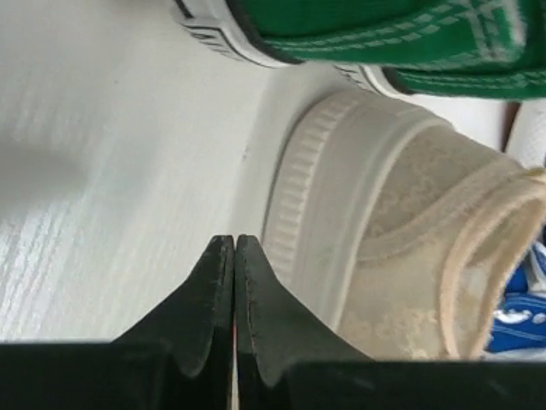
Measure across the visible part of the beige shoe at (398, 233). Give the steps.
Real size ≈ 10.0 cm
Edge pixels: (277, 175), (504, 284)
Size in the image = √((504 - 277)² + (284 - 175)²) = 252 px
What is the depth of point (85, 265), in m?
0.17
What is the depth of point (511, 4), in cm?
9.9
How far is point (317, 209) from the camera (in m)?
0.21
